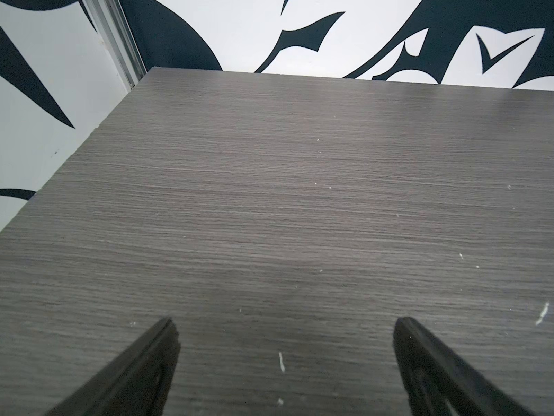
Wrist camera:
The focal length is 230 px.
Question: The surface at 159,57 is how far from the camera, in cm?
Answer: The camera is 38.9 cm from the surface at 159,57.

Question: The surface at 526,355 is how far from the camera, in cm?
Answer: The camera is 14.8 cm from the surface at 526,355.

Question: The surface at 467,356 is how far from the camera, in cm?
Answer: The camera is 14.7 cm from the surface at 467,356.

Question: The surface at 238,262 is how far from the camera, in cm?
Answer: The camera is 18.4 cm from the surface at 238,262.

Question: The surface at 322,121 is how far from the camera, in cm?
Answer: The camera is 31.0 cm from the surface at 322,121.

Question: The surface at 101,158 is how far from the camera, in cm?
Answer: The camera is 26.5 cm from the surface at 101,158.

